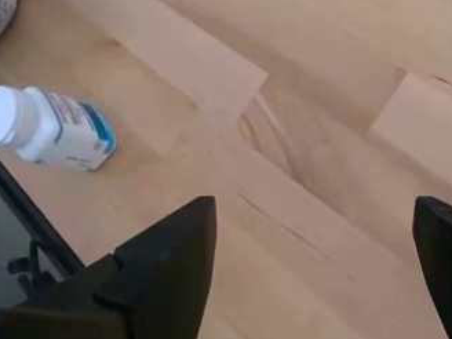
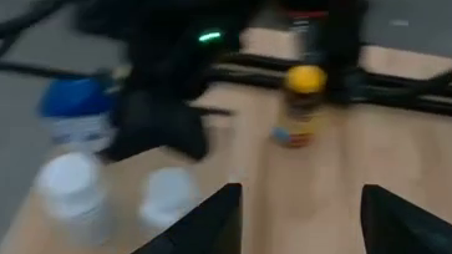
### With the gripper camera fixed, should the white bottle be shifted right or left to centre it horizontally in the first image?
Right

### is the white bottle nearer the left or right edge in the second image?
Left

